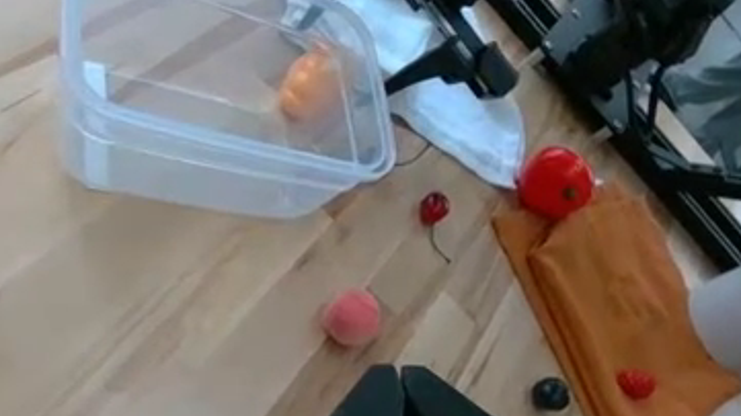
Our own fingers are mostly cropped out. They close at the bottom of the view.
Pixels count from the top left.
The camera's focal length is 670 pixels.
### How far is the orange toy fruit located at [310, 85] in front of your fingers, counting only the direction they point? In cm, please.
33.8

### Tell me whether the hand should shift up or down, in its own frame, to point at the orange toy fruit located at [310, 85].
up

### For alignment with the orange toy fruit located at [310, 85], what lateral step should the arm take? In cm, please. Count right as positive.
-3.5

